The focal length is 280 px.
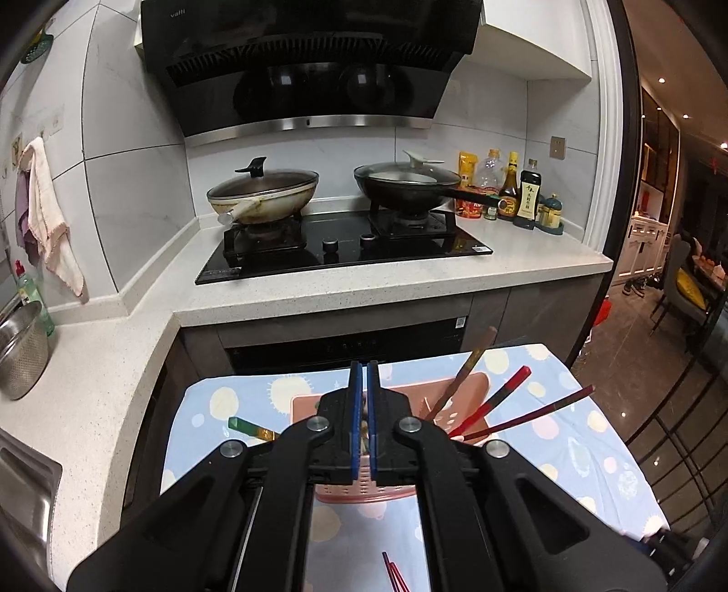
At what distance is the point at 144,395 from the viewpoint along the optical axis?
321 mm

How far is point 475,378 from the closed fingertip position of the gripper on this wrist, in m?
0.17

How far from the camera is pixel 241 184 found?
637 mm

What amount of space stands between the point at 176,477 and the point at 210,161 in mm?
986

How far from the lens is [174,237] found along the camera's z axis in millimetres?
728

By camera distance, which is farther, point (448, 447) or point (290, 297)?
point (290, 297)

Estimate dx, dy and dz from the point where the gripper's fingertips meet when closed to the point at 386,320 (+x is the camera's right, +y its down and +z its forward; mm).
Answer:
(50, 19, 483)

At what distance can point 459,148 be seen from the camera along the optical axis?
99.3 cm

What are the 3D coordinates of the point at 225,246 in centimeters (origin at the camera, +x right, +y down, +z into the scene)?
(-36.6, -13.1, 67.1)

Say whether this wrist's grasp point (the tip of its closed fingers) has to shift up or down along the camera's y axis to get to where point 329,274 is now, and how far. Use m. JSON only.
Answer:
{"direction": "up", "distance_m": 0.081}

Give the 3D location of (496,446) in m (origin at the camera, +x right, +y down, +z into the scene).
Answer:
(0.036, 0.042, 0.063)

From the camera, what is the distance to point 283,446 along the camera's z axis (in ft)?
0.22

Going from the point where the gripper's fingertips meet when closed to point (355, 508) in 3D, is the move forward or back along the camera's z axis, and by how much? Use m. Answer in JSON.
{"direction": "forward", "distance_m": 0.122}

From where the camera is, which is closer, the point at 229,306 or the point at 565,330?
the point at 229,306

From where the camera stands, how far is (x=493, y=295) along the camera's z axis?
651 millimetres

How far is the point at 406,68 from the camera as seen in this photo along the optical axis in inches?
25.44

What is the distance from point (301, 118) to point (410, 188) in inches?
18.30

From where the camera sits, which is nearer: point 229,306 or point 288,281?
point 229,306

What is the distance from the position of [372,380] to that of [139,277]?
0.68 metres

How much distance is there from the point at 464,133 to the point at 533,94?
1.466ft

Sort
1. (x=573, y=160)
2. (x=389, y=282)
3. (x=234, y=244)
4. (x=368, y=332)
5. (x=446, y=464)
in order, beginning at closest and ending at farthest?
(x=446, y=464) → (x=389, y=282) → (x=368, y=332) → (x=234, y=244) → (x=573, y=160)

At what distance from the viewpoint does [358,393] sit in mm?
98

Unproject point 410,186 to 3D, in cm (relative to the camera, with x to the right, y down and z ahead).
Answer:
(11.7, -27.4, 66.2)

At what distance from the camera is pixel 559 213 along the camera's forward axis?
86.1 centimetres

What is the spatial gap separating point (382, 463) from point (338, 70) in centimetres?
92.7

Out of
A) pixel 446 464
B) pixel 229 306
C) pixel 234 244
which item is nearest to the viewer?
pixel 446 464

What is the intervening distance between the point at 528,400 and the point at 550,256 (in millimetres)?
527
